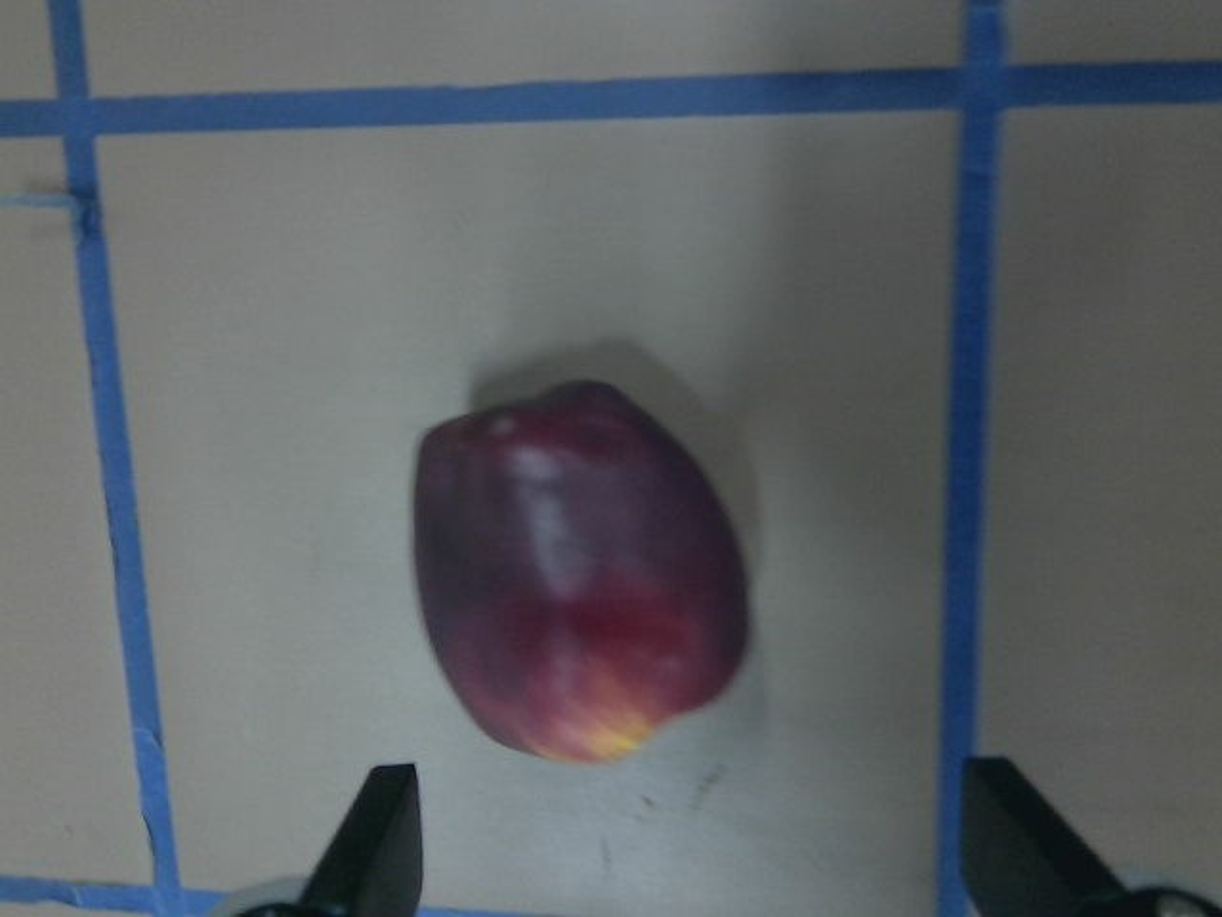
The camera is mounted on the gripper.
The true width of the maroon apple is 8.1 centimeters.
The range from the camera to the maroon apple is 20.3 centimeters.
